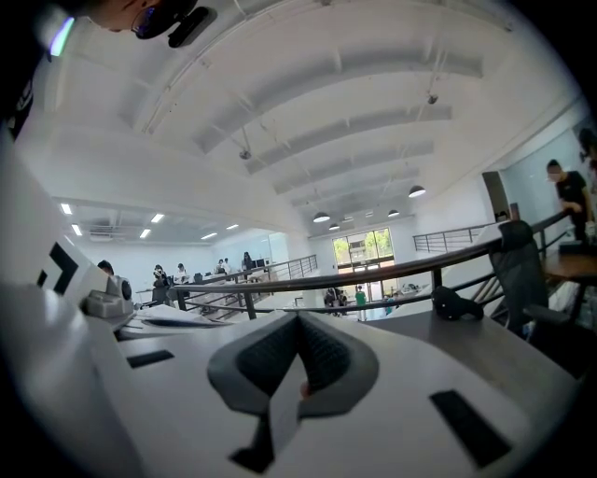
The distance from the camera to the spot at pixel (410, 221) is 5.817 meters.
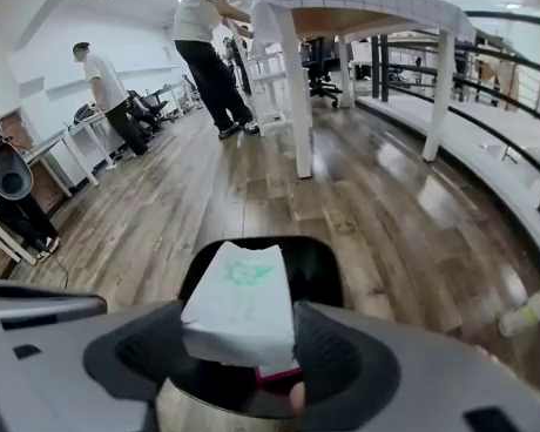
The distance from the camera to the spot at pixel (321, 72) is 1.559 meters.
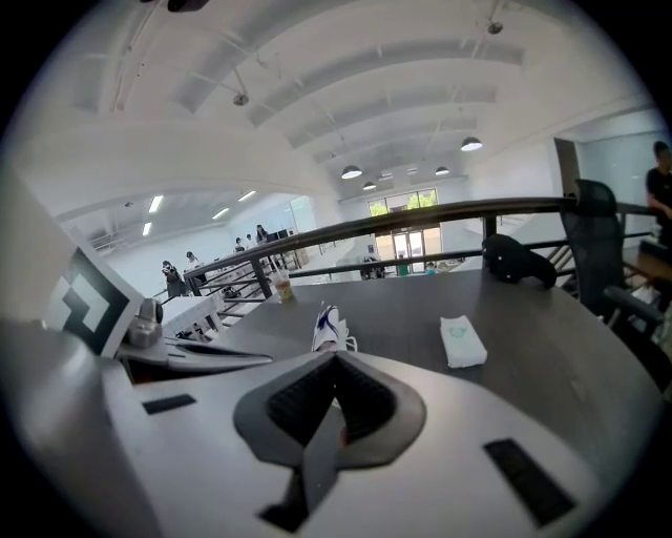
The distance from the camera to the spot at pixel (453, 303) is 0.387 meters.
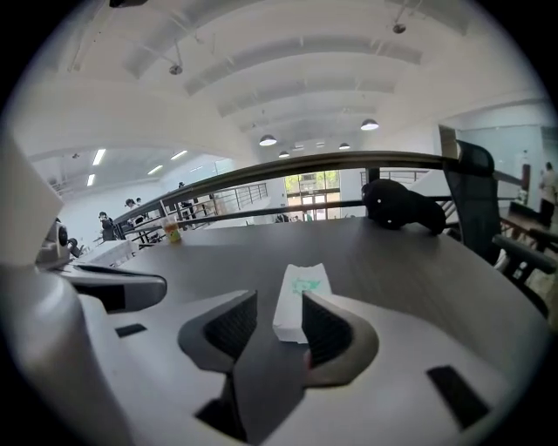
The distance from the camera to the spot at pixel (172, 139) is 2.153 meters.
